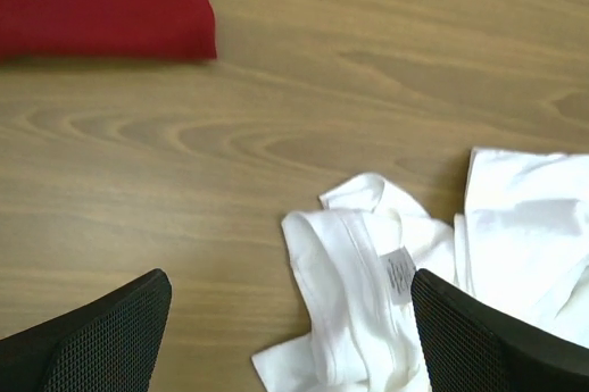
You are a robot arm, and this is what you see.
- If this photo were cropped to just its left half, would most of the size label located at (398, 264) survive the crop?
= no
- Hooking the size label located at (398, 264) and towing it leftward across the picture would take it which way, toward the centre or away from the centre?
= toward the centre
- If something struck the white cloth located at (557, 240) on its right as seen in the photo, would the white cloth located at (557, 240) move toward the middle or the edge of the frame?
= the middle
